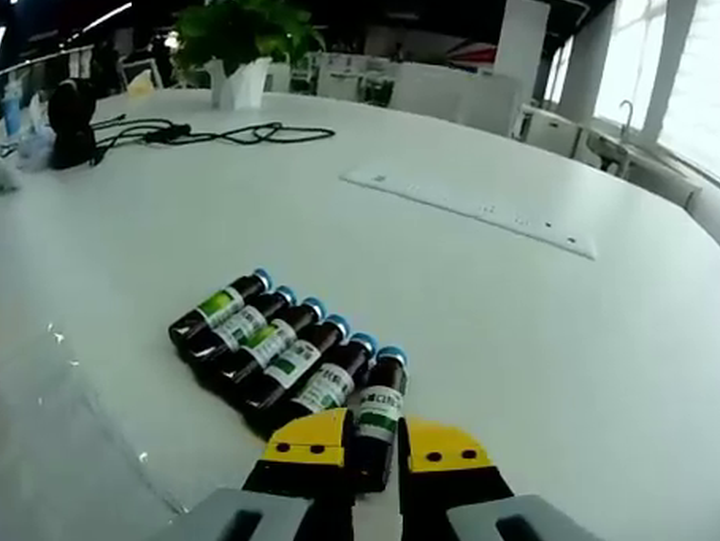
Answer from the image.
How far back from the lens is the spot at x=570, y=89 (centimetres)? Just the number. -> 382.7
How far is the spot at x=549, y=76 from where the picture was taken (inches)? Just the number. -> 166.0
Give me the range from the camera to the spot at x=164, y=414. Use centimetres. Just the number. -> 12.7
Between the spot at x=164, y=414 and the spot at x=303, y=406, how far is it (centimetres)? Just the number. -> 7.0
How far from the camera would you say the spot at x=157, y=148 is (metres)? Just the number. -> 0.436
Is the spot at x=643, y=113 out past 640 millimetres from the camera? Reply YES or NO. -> YES
